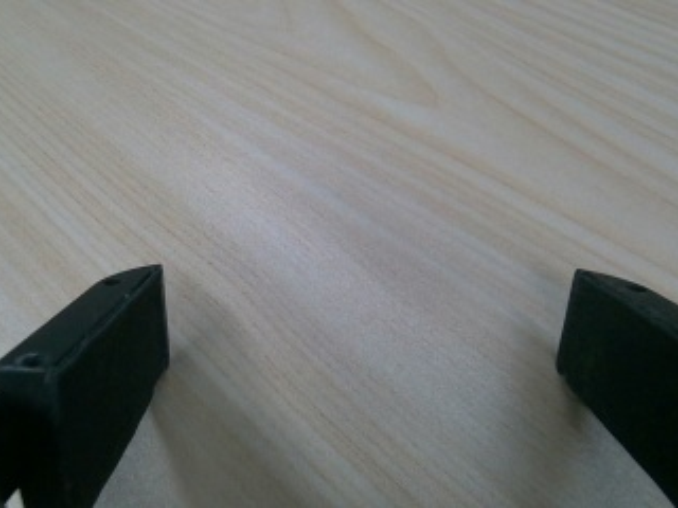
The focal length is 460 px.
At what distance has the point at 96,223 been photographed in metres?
0.12

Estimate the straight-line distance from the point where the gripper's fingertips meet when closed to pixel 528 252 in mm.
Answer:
44

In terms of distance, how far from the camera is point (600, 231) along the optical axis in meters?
0.12

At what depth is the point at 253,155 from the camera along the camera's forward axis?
4.99 inches

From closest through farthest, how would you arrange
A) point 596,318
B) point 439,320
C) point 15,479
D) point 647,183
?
1. point 15,479
2. point 596,318
3. point 439,320
4. point 647,183

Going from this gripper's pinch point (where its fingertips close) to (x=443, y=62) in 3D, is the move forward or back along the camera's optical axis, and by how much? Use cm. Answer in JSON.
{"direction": "forward", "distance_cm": 3.5}

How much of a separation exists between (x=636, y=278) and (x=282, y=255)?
8.6 cm

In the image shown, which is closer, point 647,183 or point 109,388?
point 109,388

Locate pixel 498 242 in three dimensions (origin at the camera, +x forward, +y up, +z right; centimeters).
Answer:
(11.7, 0.3, 4.0)

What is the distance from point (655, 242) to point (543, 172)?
0.03 meters

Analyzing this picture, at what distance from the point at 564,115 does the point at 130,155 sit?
0.13m

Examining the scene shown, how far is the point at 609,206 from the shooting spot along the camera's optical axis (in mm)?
123

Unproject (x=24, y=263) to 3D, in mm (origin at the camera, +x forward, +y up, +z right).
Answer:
(109, -2, -77)

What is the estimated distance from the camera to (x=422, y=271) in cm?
11.2

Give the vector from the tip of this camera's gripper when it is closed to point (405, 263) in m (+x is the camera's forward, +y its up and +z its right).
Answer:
(0.000, 0.004, 0.013)

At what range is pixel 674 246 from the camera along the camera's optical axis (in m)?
0.12

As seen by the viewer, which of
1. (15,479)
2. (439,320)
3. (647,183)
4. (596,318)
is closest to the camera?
(15,479)

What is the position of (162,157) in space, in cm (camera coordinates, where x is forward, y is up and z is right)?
(12.5, 2.7, -4.9)

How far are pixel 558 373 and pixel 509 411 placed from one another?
0.01 meters

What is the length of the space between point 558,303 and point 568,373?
0.063ft

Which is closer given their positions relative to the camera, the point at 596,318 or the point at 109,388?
the point at 109,388

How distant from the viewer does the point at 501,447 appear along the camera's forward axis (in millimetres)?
94

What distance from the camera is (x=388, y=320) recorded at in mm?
106

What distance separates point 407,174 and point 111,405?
92 mm

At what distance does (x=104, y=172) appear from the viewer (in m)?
0.12

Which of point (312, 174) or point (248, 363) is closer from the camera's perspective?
point (248, 363)

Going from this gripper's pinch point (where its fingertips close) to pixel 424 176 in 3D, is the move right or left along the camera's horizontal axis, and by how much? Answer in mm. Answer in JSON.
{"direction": "right", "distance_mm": 20}
